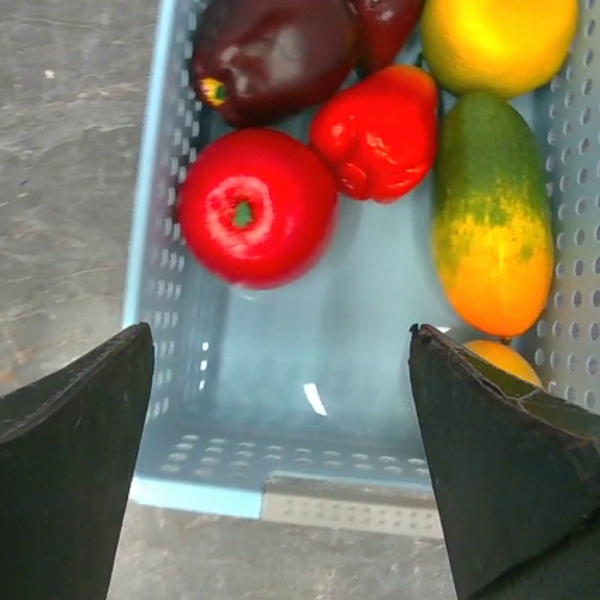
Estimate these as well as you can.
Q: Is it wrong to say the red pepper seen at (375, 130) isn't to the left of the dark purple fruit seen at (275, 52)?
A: No.
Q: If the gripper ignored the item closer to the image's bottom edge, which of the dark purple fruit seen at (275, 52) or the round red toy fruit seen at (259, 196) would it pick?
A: The dark purple fruit.
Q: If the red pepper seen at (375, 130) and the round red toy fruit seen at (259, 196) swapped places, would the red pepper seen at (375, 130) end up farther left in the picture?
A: Yes.
